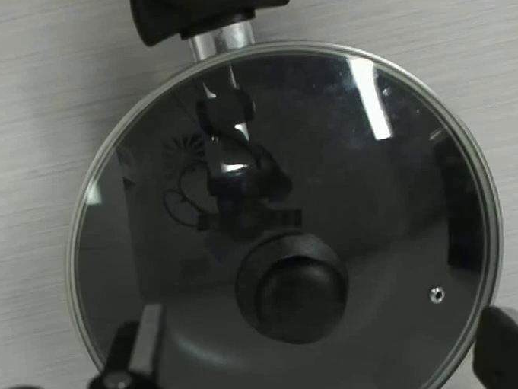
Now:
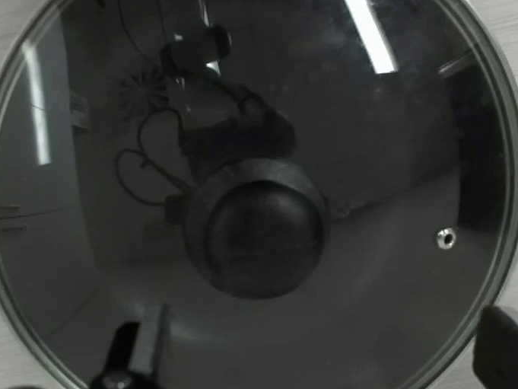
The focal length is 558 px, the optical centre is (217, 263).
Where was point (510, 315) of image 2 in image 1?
on the gripper
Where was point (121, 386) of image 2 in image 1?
on the gripper
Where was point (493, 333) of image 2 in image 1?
on the gripper
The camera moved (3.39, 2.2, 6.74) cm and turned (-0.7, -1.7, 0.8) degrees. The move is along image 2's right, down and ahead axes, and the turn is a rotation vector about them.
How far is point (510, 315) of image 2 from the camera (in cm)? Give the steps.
Match in image 1: it moves with the camera, so can't triangulate
Depth by eye ≈ 14.9 cm
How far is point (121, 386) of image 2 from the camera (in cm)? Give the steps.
Match in image 1: it moves with the camera, so can't triangulate
Depth by eye ≈ 11.3 cm
